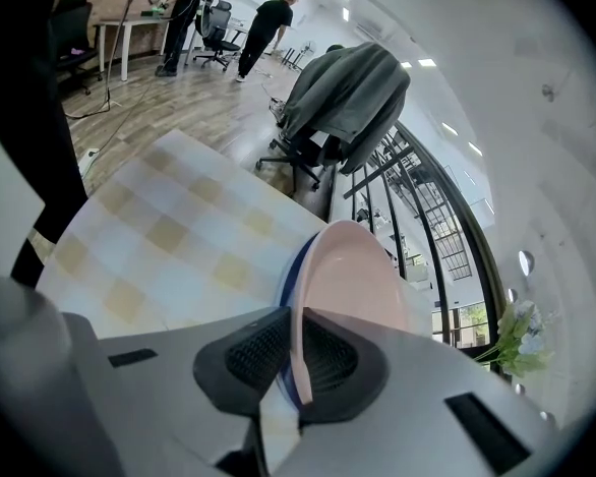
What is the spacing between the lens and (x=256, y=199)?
186mm

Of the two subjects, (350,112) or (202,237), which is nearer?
(202,237)

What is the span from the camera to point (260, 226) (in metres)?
0.176

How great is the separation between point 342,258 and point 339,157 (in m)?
1.042

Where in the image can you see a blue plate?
(287, 292)

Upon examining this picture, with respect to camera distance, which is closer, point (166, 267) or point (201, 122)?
point (166, 267)

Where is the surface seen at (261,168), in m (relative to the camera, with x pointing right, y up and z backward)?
(-0.315, 0.611, -1.247)

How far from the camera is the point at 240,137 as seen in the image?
1.260m

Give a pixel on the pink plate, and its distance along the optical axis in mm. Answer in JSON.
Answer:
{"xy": [355, 280], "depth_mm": 199}

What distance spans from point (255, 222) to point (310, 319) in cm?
12.2

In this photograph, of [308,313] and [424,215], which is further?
[424,215]

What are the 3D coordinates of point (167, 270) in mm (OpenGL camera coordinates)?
(-112, -28, -108)

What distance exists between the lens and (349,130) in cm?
64.8

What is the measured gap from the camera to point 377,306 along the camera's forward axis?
0.663 feet

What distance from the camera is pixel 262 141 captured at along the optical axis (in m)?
1.392

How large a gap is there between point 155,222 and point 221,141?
4.655ft

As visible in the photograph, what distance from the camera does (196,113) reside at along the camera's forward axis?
43.34 inches

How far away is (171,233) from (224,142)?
142.1 centimetres

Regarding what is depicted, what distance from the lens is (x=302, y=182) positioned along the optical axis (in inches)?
57.70
